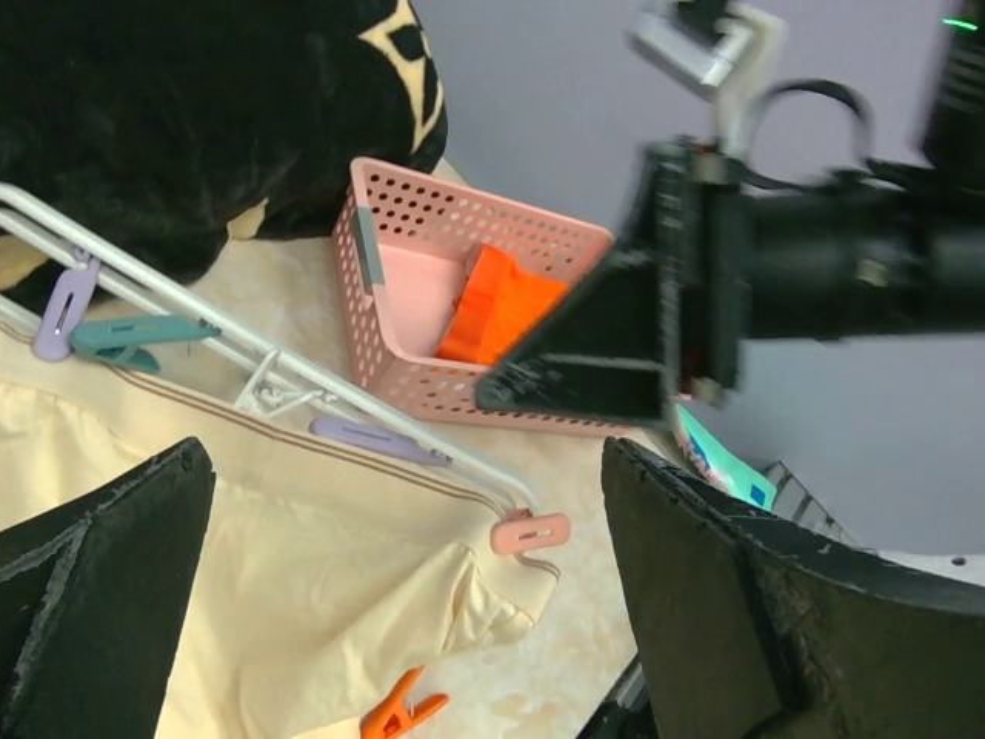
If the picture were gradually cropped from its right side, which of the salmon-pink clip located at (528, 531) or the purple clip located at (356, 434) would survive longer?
The purple clip

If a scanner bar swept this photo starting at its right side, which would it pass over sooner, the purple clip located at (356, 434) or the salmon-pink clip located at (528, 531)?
The salmon-pink clip

